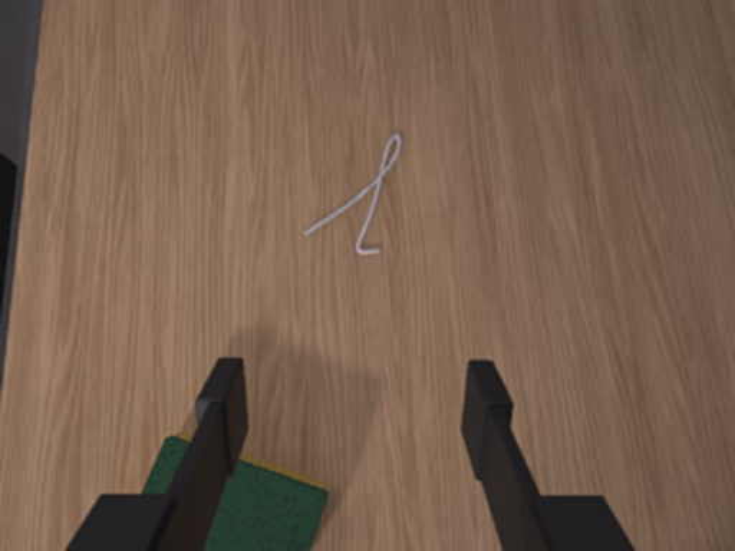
Q1. In this photo, does the point at (626, 402) lie less than 0.17 metres from the point the shot was taken from? (Y/N)
A1. N

Q2. Measure how far the sponge near (251, 502) and the point at (666, 498) are from each other. Roughly is fine.
A2. 0.32 metres

Q3. Camera-to-sponge near (251, 502) range? Roughly is fine.
A3. 0.31 metres

Q4. Determine the distance from the point at (626, 402) to the point at (521, 281). Roughly is fine.
A4. 0.13 metres

Q5. Estimate the real-world distance between the point at (543, 134) and the point at (609, 42). Roughly is fine.
A5. 0.13 metres

